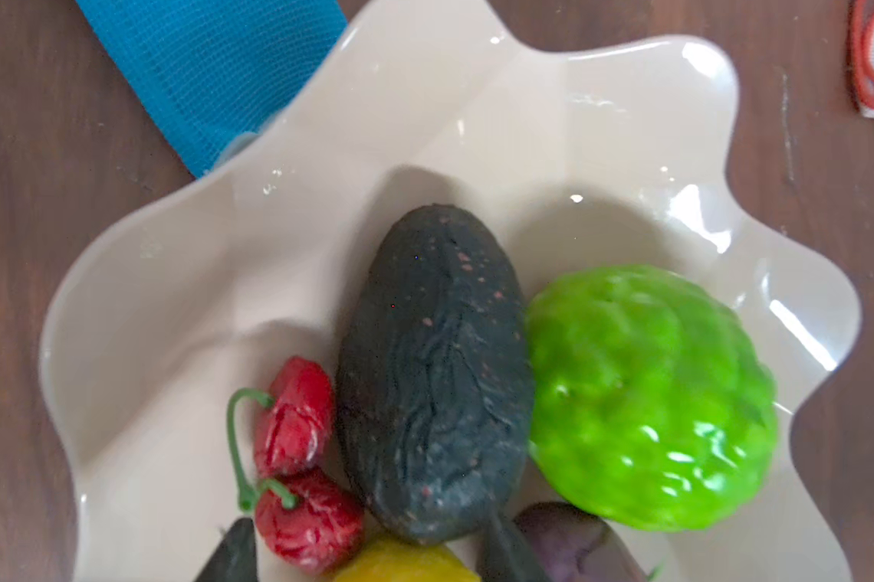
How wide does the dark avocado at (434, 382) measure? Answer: 2.2 inches.
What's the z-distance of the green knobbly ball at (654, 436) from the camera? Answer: 5.4 inches.
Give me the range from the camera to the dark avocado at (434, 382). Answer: 5.3 inches.
